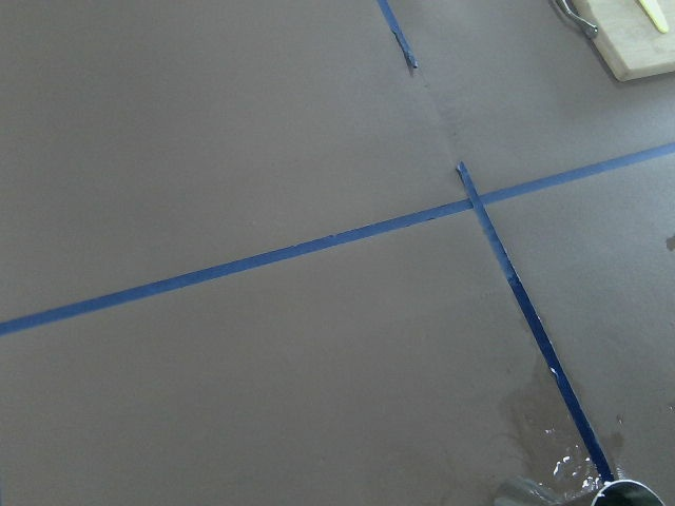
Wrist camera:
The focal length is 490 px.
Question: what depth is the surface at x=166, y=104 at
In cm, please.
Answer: 43.4 cm.

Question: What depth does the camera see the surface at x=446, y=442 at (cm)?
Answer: 35.9 cm.

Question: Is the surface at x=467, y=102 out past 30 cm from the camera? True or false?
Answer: True.

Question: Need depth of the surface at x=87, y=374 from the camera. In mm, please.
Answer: 347 mm.

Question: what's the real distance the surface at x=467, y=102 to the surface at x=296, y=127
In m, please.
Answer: 0.170 m.

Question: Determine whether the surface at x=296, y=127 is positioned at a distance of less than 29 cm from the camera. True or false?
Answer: False.

